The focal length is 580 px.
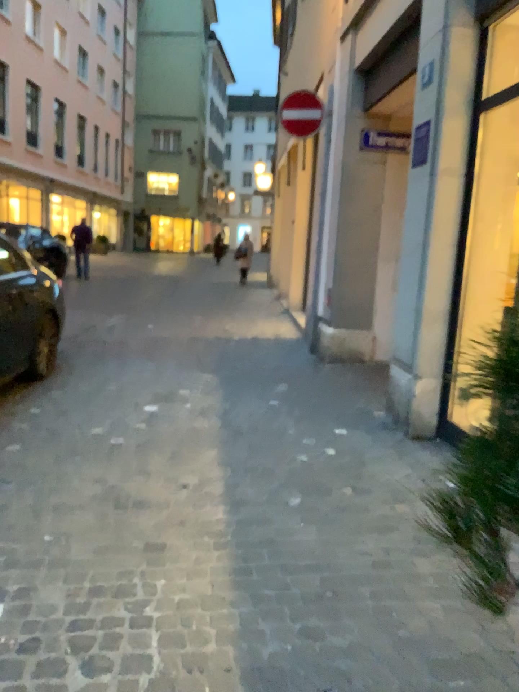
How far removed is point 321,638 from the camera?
75.8 inches

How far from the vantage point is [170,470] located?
3.26 m

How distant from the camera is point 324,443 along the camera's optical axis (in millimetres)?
3758

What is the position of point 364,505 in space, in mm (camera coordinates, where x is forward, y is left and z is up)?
(2906, -532, -836)

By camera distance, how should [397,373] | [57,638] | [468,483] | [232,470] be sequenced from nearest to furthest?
[468,483] < [57,638] < [232,470] < [397,373]

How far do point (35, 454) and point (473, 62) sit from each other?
11.8 ft

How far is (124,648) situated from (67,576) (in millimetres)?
493

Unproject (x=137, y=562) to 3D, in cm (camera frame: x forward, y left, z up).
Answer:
(233, 48, -90)

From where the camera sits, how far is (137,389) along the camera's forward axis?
479cm

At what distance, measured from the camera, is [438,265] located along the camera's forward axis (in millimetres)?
3801

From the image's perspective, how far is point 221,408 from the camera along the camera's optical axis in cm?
440

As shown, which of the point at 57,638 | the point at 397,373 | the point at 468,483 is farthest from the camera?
the point at 397,373

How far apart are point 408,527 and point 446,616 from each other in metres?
0.69

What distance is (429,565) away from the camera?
2367 millimetres

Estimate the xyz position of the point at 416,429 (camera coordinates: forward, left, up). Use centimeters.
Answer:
(371, -101, -58)

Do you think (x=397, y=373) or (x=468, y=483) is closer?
(x=468, y=483)

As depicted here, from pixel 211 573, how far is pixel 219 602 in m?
0.19

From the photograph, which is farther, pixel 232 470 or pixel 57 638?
pixel 232 470

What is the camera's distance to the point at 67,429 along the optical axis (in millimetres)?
3832

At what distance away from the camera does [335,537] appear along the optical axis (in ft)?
8.45

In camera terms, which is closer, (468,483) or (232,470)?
(468,483)

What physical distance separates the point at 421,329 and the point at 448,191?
912 millimetres

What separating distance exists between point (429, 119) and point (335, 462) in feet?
7.47
